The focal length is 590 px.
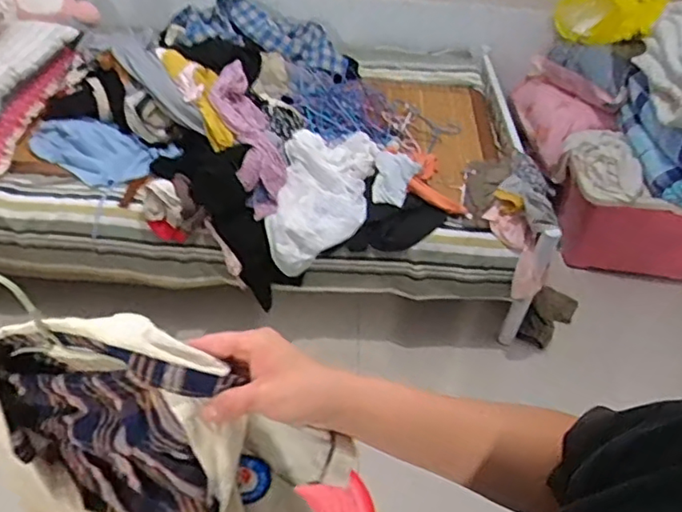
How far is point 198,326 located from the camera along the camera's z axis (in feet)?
6.699

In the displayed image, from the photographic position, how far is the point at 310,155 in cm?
187.9

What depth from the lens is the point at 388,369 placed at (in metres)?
2.112

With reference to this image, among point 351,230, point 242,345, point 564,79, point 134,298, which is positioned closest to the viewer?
point 242,345

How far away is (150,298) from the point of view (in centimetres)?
198.8

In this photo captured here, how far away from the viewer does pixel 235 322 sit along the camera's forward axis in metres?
2.021

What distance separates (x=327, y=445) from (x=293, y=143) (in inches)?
59.69

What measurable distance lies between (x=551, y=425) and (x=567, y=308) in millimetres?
1822

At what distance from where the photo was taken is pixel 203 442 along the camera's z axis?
18.38 inches

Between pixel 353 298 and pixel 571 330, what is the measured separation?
33.74 inches

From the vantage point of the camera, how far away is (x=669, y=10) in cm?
196.4

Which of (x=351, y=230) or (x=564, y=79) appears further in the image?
(x=564, y=79)

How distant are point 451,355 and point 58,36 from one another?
6.202 feet

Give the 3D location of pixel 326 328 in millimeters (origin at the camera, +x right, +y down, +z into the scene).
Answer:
(-50, 246, 2010)

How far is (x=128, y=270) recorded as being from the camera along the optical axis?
1.878 meters

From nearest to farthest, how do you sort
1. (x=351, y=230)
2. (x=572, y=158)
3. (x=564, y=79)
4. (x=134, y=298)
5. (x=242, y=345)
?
1. (x=242, y=345)
2. (x=351, y=230)
3. (x=134, y=298)
4. (x=572, y=158)
5. (x=564, y=79)

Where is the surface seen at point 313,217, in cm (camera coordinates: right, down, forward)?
(-8.3, -11.7, 178.4)

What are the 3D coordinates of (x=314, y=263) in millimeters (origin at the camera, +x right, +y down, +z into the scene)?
(-79, 23, 1804)

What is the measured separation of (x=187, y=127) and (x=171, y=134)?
7.5 cm

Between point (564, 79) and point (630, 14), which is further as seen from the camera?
point (564, 79)

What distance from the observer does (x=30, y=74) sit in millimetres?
2039

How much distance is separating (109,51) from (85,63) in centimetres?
20.7

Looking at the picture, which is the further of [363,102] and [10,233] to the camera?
[363,102]
